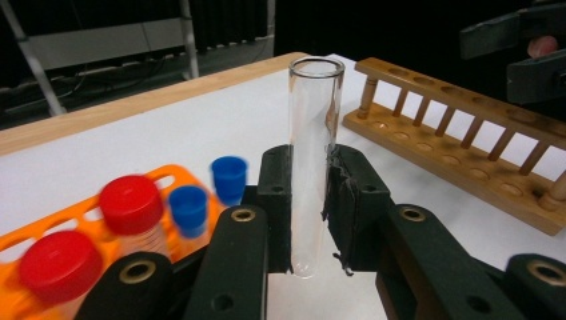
<question>Swinging the camera to the right, is the wooden rack seen at [503, 183] lost from view later or earlier than the middle of the current shot?</question>
<answer>Later.</answer>
<question>If a crop mistakenly cut the blue cap seen at [187, 196] out of the photo, which half was removed, left or right?</question>
<answer>Left.</answer>
<question>To bring the wooden rack seen at [503, 183] to the middle of the view, should the image content be dragged left or right?</question>
<answer>Left.</answer>
<question>Which side should I shove the blue cap seen at [187, 196] from, right or left, so it slides out of the frame across the more distant side edge?</question>
<answer>Left.</answer>
